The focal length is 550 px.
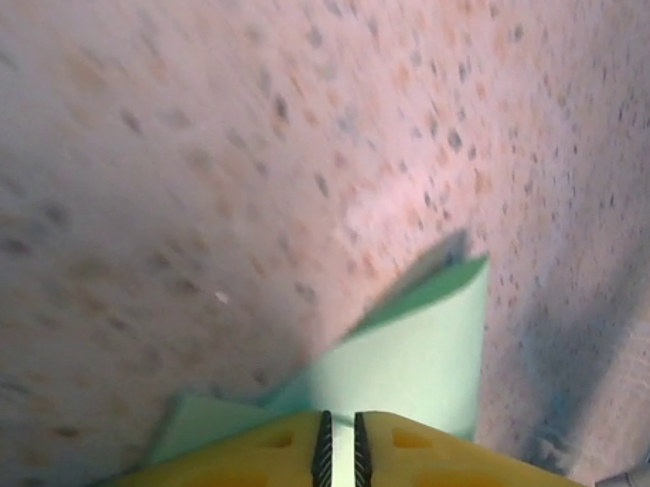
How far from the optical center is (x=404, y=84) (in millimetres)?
89

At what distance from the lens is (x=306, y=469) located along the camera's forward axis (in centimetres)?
6.9

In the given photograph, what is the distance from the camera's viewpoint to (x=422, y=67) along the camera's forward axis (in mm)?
91

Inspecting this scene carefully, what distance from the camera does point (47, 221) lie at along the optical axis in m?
0.055

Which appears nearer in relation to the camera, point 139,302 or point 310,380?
point 139,302

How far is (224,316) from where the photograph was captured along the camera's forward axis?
0.075 m

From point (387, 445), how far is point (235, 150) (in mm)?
44

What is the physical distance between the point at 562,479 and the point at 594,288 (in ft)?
0.500

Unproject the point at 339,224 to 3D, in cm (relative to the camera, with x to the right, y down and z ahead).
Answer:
(0.2, -0.3, 8.7)

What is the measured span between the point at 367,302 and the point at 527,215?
6.2cm

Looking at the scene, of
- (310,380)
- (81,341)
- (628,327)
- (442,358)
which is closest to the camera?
(81,341)

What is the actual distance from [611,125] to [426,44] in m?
0.105

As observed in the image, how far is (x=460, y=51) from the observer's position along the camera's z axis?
9.8 cm

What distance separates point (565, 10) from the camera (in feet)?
0.405

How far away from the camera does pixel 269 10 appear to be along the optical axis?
0.066m

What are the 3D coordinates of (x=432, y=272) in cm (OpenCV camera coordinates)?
(2.2, 0.6, 11.2)

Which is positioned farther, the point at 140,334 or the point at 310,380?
the point at 310,380

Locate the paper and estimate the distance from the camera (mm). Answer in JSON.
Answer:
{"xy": [412, 348], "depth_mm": 105}
